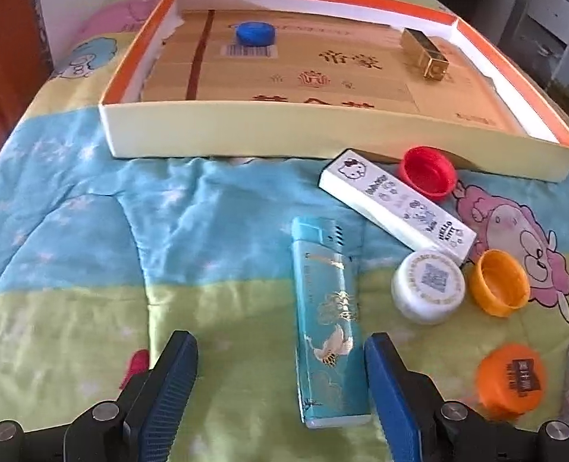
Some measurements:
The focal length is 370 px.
the spot at <437, 312> z distance from camera: 0.131 meters
depth to the spot at <326, 82>: 0.231 meters
the spot at <81, 203> vs the spot at <361, 343> closest: the spot at <361, 343>
camera depth of the spot at <472, 310>: 0.143 meters
camera depth of the spot at <326, 82>: 0.231 meters
the spot at <12, 214> camera range: 0.146 meters
